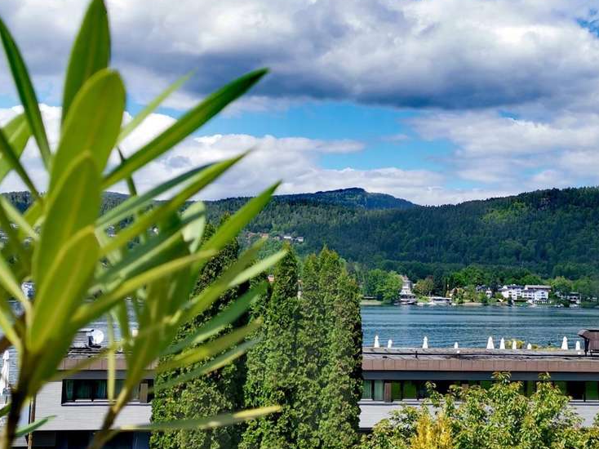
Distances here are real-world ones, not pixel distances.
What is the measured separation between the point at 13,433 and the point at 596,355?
40572 mm

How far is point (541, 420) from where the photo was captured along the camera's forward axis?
52.5 ft

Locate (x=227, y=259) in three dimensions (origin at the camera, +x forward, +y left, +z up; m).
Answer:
(20.00, 1.78, -0.85)

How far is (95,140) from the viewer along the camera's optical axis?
4.34 feet

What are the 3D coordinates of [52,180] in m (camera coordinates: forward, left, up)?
(1.40, 0.42, 0.08)

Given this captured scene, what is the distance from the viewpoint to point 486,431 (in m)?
15.9

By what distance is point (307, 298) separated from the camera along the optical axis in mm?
21838

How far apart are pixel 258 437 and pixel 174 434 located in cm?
205

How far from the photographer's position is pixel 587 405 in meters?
33.6

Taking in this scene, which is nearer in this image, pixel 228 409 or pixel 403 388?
pixel 228 409

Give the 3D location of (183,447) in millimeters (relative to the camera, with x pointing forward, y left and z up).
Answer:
(19486, 2743, -5310)

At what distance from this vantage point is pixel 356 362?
2149 cm

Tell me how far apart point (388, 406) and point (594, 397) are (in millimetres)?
9353

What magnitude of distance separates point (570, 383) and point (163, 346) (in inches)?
1411

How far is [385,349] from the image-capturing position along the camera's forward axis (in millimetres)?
38973

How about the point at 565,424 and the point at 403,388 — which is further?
the point at 403,388

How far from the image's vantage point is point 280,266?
2205cm

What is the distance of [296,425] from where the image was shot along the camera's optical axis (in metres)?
20.5

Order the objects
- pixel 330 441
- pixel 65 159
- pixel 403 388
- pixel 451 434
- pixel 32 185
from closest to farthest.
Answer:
pixel 65 159 < pixel 32 185 < pixel 451 434 < pixel 330 441 < pixel 403 388

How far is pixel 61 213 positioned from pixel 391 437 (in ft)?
53.3

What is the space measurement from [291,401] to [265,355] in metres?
1.44

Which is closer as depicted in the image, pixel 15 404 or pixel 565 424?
pixel 15 404

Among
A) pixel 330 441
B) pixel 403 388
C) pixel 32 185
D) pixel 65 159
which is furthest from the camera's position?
pixel 403 388
